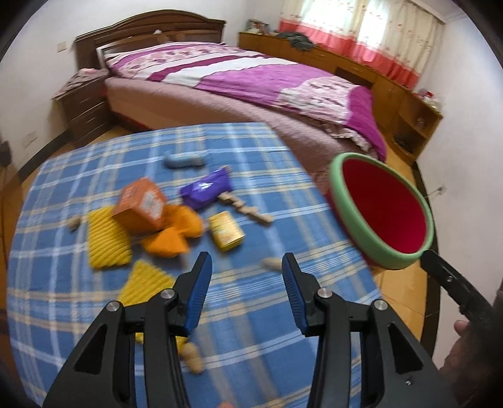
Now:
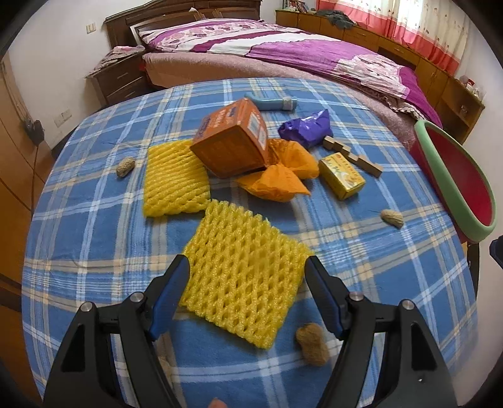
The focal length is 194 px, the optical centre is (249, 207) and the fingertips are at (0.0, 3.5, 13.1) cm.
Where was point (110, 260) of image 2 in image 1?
[70, 293]
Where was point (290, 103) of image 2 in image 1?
[199, 160]
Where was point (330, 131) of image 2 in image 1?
[229, 186]
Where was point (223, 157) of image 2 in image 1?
[132, 225]
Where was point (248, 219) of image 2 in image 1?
[152, 271]
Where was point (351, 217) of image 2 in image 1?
[230, 265]
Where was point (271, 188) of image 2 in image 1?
[160, 248]
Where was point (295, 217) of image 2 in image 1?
[181, 268]
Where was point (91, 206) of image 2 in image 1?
[54, 252]
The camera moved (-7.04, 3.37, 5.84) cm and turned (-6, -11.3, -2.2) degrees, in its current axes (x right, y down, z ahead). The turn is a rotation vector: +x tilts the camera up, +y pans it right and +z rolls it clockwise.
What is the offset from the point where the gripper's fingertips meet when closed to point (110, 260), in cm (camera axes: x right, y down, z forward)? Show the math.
Same point in image 1: (70, 293)
Lens distortion: too large to triangulate
Estimated depth ~ 12.5 cm
Right of the camera ~ -11.4 cm
Down from the camera ~ 4.4 cm
Offset = (right, down, depth) - fingertips = (-11.4, 4.4, 12.5) - (0.0, 3.5, 13.1) = (-11.4, 0.9, -0.6) cm
Between the fingers? no
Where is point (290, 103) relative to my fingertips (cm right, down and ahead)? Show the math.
Same point in image 1: (199, 160)
Lens distortion: too large to triangulate
Estimated depth ~ 22.6 cm
Right of the camera ~ 5.4 cm
Down from the camera ~ -13.8 cm
Offset = (right, down, depth) - fingertips = (5.4, -13.8, 22.6) - (0.0, 3.5, 13.1) = (5.4, -17.3, 9.5) cm
Between the fingers? no
